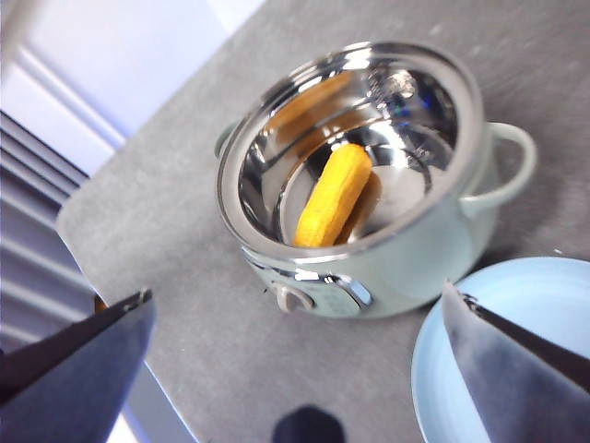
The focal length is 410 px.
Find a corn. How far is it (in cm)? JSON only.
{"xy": [347, 170], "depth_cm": 39.2}
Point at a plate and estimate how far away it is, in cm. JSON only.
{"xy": [541, 293], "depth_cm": 33.9}
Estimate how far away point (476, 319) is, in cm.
11.1
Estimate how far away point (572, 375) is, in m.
0.083
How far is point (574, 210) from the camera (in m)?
0.370
